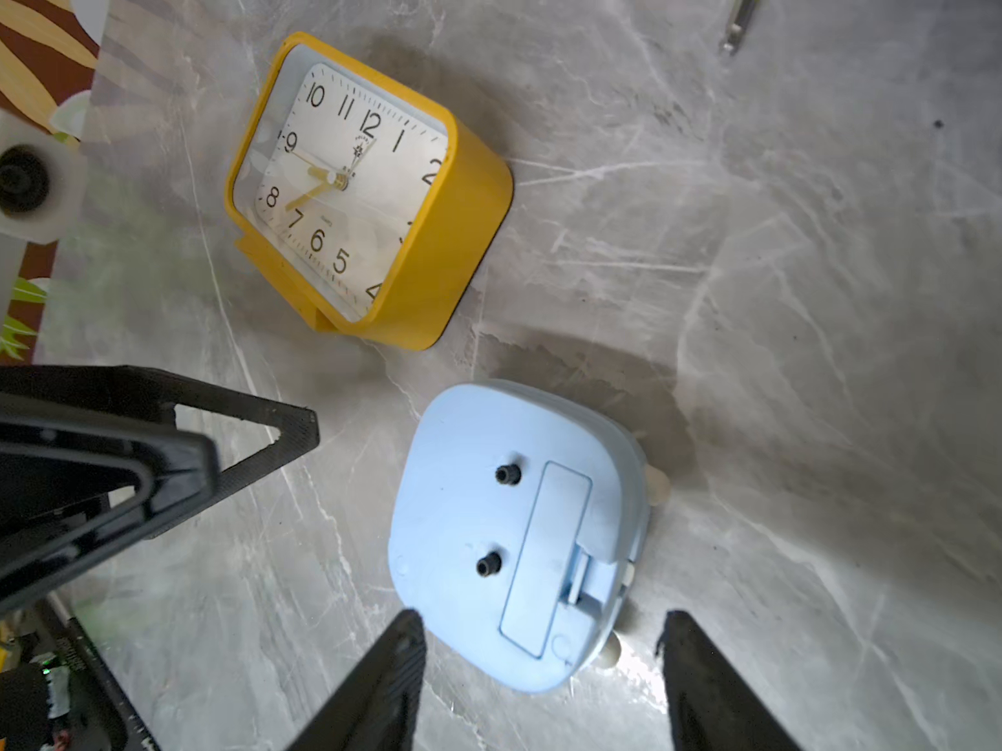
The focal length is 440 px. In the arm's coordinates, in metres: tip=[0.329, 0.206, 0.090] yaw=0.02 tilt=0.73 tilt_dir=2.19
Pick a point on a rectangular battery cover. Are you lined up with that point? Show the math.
Rectangular battery cover: at (546, 550)
Spot straight below the gripper: (607, 579)
Offset right in the picture ~ -0.020 m
Offset up in the picture ~ 0.006 m
Picture right, in the arm's axes = (cos(yaw), sin(yaw)) = (cos(0.02), sin(0.02)) = (1.000, 0.020)
Picture up, in the arm's axes = (-sin(yaw), cos(yaw)) = (-0.020, 1.000)
Move = offset right * picture right + offset up * picture up = -0.020 * (1.000, 0.020) + 0.006 * (-0.020, 1.000) = (-0.020, 0.006) m
New position = tip + move = (0.329, 0.206) + (-0.020, 0.006) = (0.309, 0.212) m
Length of the move = sqrt((-0.020)**2 + 0.006**2) = 0.021 m
Lined up (within 0.02 m)? 0.021 >= 0.02, so no
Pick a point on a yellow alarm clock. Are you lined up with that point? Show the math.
Yellow alarm clock: at (359, 194)
Spot straight below the gripper: (607, 579)
Offset right in the picture ~ -0.123 m
Offset up in the picture ~ 0.149 m
Picture right, in the arm's axes = (cos(yaw), sin(yaw)) = (cos(0.02), sin(0.02)) = (1.000, 0.020)
Picture up, in the arm's axes = (-sin(yaw), cos(yaw)) = (-0.020, 1.000)
Move = offset right * picture right + offset up * picture up = -0.123 * (1.000, 0.020) + 0.149 * (-0.020, 1.000) = (-0.126, 0.147) m
New position = tip + move = (0.329, 0.206) + (-0.126, 0.147) = (0.203, 0.353) m
Length of the move = sqrt((-0.126)**2 + 0.147**2) = 0.194 m
Lined up (within 0.02 m)? 0.194 >= 0.02, so no
